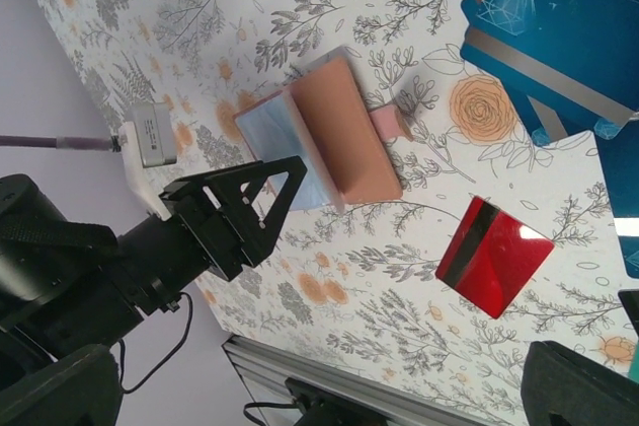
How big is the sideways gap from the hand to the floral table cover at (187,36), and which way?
0.132 meters left

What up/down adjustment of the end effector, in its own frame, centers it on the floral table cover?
0.046 meters up

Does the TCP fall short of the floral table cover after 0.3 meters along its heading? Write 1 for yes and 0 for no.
1

